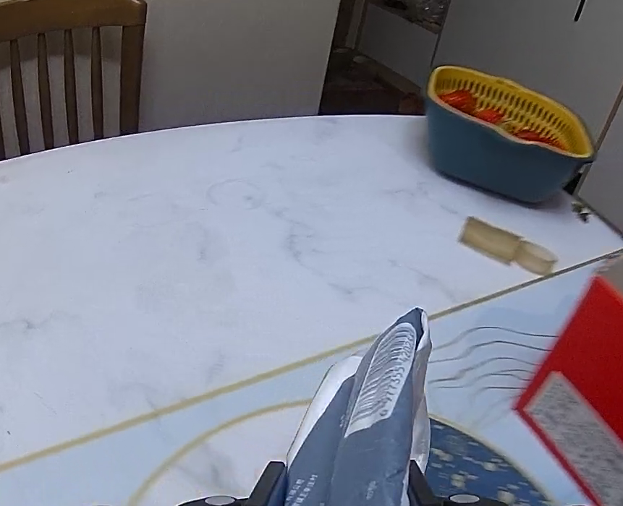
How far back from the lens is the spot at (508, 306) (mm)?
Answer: About 383 mm
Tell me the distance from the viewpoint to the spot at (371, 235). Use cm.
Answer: About 42.2 cm
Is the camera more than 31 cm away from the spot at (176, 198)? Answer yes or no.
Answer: Yes
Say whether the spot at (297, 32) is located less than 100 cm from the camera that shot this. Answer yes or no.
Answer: No
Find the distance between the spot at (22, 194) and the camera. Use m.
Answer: About 0.400 m
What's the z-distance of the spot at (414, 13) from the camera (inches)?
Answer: About 104.8 in
